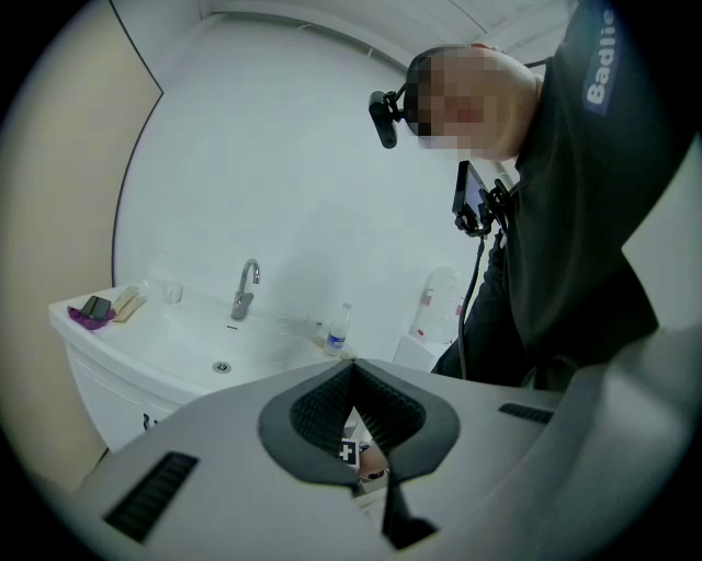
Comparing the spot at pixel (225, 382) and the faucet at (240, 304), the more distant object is the faucet at (240, 304).
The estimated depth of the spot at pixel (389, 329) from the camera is 40 in.
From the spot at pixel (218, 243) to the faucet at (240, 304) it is 12 in.
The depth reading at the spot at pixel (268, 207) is 26 in.
